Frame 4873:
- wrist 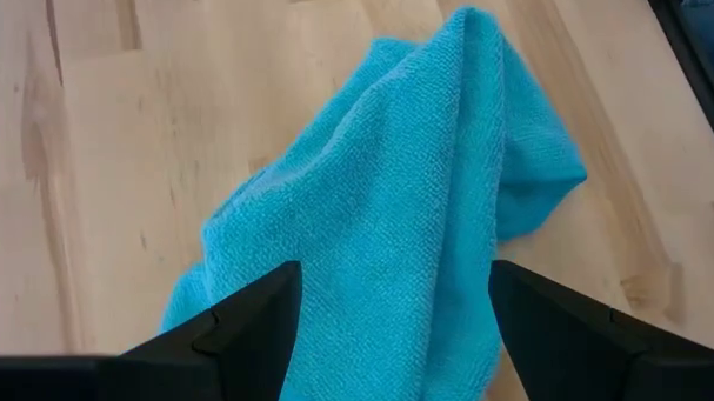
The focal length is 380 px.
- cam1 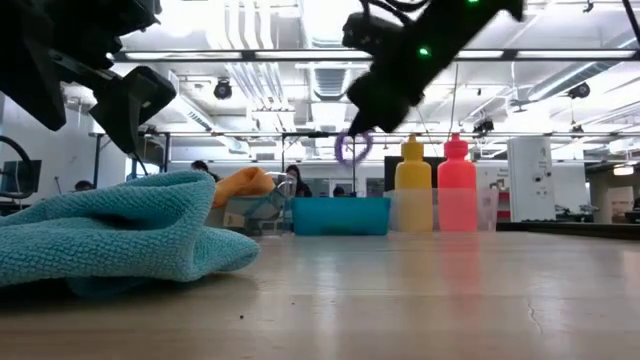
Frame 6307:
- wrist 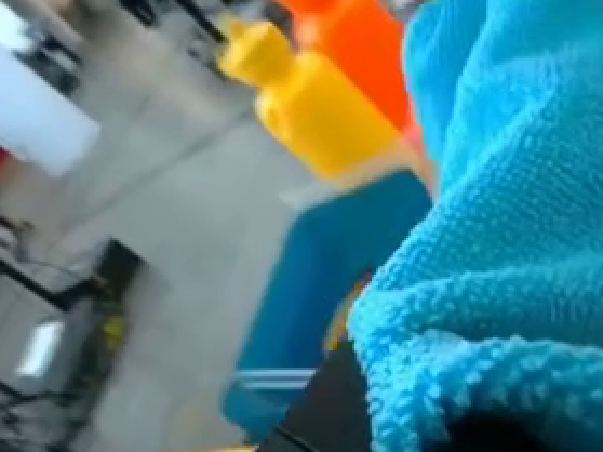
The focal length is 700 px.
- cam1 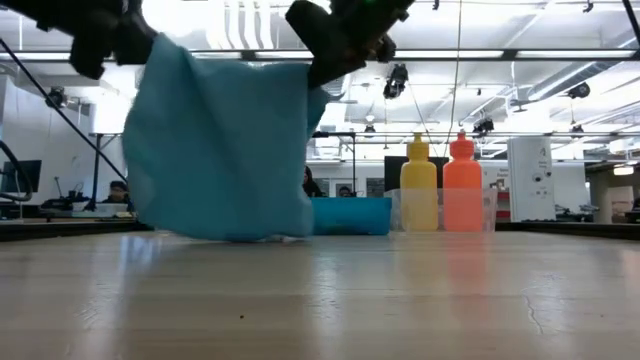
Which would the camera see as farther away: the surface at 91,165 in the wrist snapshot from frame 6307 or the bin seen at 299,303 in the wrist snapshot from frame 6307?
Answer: the surface at 91,165 in the wrist snapshot from frame 6307
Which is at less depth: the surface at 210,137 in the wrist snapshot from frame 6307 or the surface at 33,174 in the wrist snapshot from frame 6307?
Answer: the surface at 210,137 in the wrist snapshot from frame 6307
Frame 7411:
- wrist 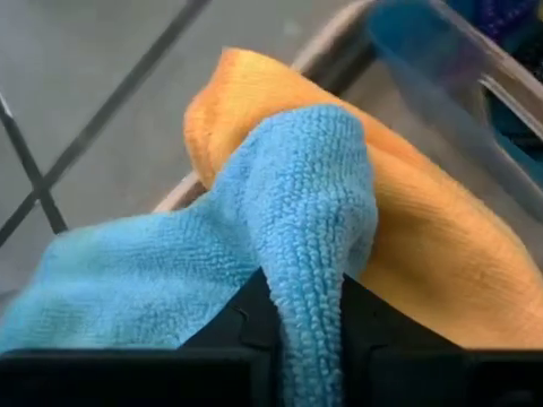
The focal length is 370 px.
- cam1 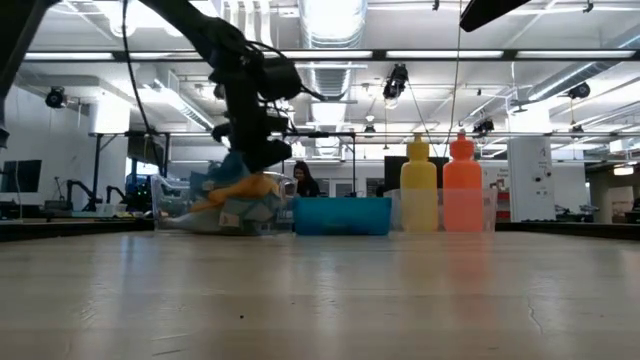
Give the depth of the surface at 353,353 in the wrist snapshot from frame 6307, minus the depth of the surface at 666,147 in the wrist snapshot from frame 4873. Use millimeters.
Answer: -126 mm
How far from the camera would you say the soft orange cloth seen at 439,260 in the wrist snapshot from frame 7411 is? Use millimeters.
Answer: 108 mm
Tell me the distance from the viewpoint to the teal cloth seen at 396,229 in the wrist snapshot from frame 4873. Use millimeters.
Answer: 156 mm
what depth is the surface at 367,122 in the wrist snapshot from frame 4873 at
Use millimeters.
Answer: 162 mm
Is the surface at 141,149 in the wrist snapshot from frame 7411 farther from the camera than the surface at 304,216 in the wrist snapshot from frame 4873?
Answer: yep
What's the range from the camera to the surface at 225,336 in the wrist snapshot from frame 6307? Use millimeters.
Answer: 2591 mm
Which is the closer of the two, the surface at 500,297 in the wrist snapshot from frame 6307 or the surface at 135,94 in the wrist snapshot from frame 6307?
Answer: the surface at 500,297 in the wrist snapshot from frame 6307
